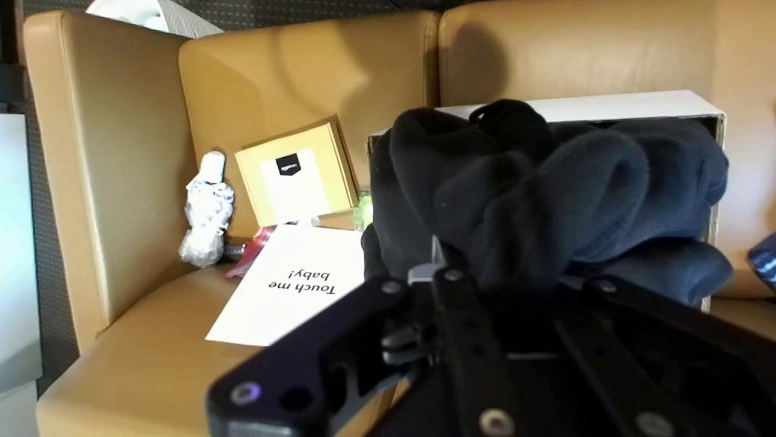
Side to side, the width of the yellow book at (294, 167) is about 16.5 centimetres.
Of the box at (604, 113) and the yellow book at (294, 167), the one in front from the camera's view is the box.
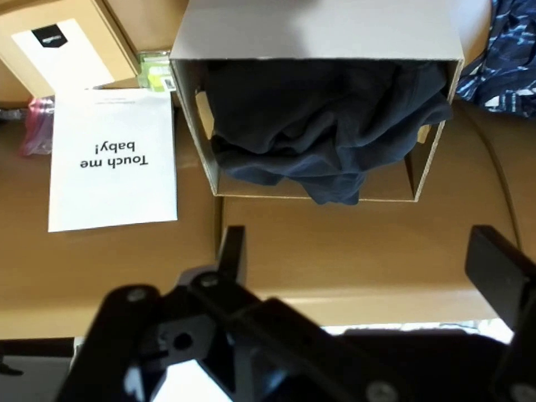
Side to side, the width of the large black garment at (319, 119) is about 31.2 centimetres.
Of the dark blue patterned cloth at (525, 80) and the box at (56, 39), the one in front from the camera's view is the box.
